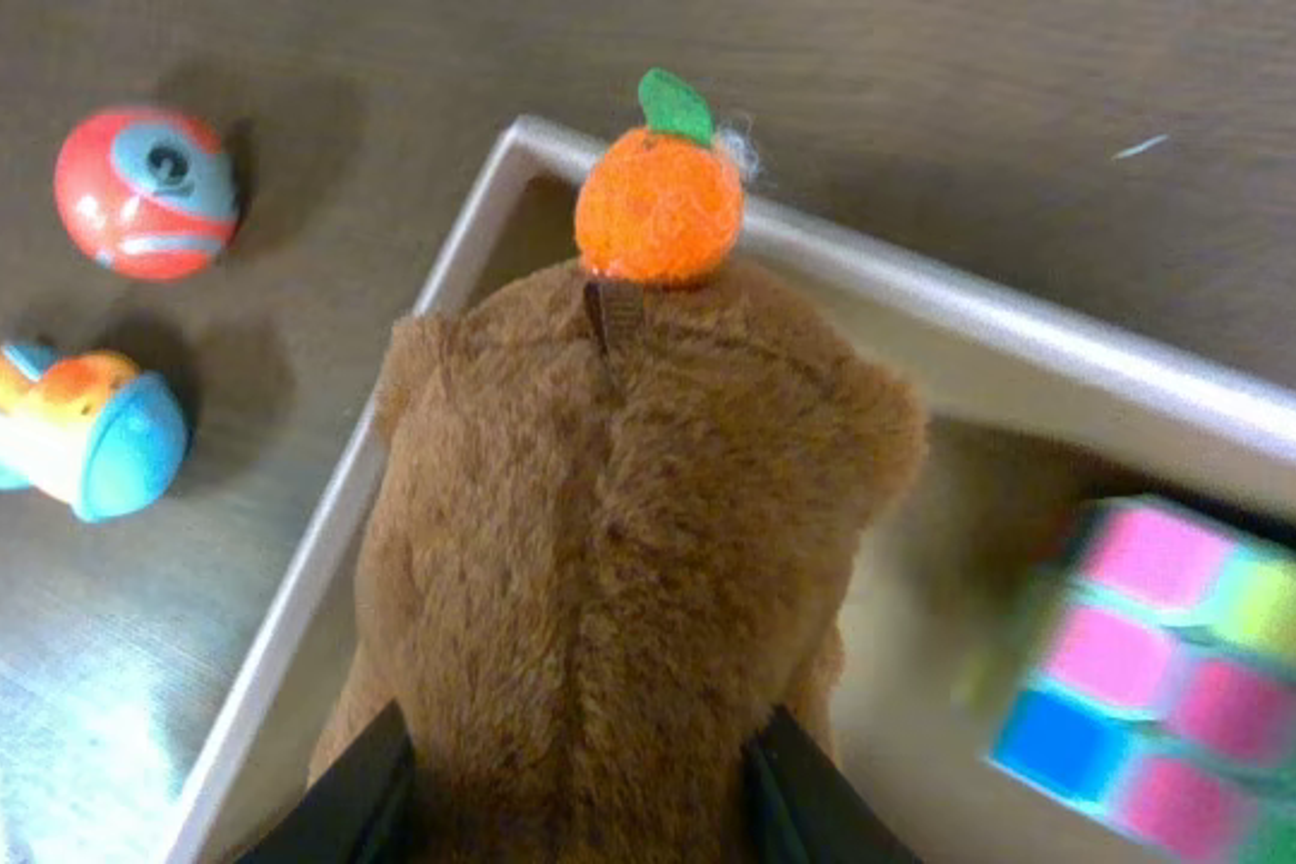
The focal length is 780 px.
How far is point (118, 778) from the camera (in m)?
0.294
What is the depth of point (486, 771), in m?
0.073
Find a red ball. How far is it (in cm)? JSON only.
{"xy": [142, 169], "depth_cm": 26.1}
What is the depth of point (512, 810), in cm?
7.2
